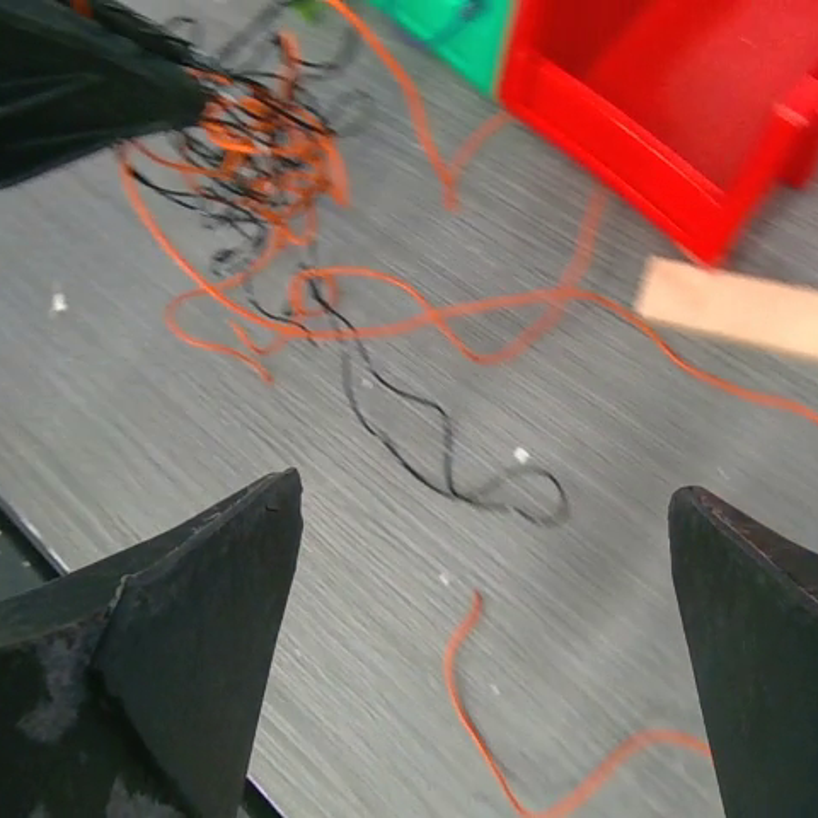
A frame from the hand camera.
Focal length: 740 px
Q: Is the small wooden block right of the gripper or left of it?
A: Right
Q: How far in front of the end effector tip, along its axis, is the red bin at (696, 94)? Say it as you would aloud.
A: Two hundred twenty-one millimetres
Q: Which direction and how far sideways to align the fingertips with the red bin? Say it as you would aloud.
A: Right: eighty-seven millimetres
Q: The small wooden block is how far from the camera? Say it as you would aloud.
A: Two hundred seventy-nine millimetres
